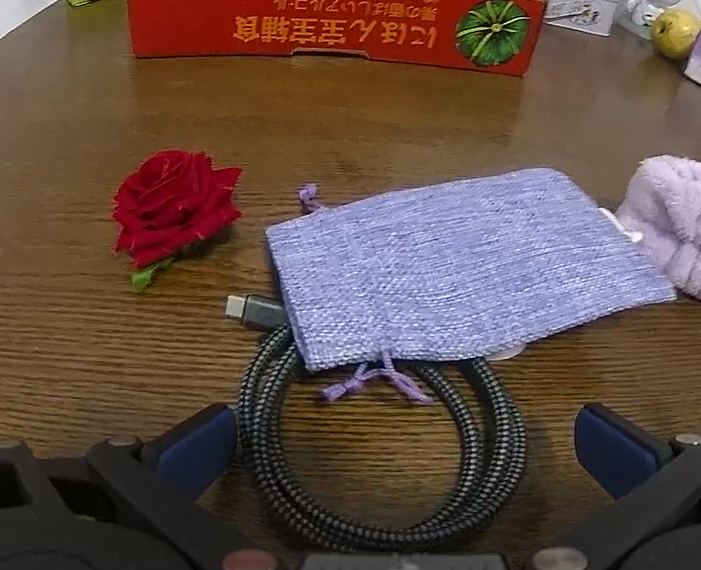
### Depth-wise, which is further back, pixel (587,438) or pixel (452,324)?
Pixel (452,324).

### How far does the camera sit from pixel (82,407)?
16.5 cm.

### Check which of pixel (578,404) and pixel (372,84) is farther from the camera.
Pixel (372,84).

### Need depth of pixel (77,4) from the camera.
50.8 cm.

